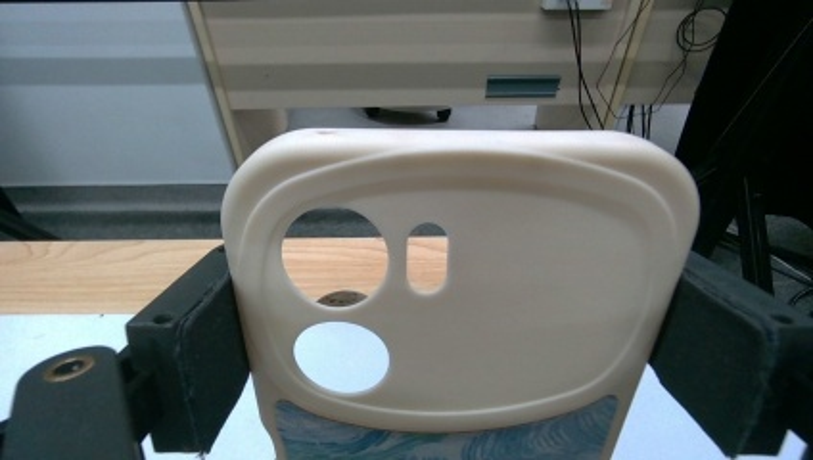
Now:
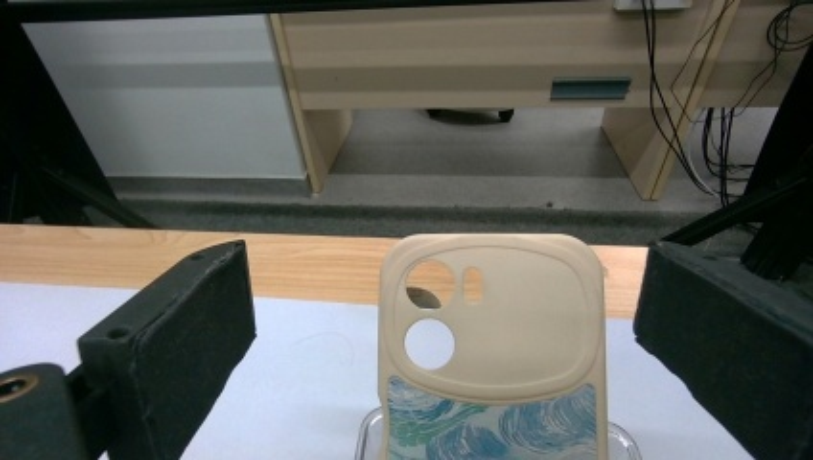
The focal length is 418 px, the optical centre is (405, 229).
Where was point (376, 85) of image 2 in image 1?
[310, 83]
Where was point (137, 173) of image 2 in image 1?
[40, 182]
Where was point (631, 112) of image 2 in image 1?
[562, 109]
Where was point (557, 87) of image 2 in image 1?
[491, 84]
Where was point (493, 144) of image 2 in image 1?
hidden
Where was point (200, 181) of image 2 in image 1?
[118, 189]
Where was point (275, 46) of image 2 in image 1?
[196, 41]
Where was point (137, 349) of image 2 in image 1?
on the gripper
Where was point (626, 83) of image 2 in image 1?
[556, 81]
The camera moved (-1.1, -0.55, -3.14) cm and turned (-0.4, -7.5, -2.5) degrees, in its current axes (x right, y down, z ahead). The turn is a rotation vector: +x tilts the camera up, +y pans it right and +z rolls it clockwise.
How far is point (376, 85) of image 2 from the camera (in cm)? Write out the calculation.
Match in image 1: (310, 83)
Lens distortion: small
With the camera's turn undone = (310, 83) rotated by (0.4, 7.5, 2.5) degrees = (372, 80)
Parallax in y = 80 - 85 = -5 px, too small to triangulate
Depth ≈ 128.9 cm
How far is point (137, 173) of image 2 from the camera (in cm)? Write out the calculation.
Match in image 1: (40, 182)
Lens distortion: small
With the camera's turn undone = (40, 182) rotated by (0.4, 7.5, 2.5) degrees = (129, 170)
Parallax in x = 129 - 137 = -8 px, too small to triangulate
Depth ≈ 158.5 cm
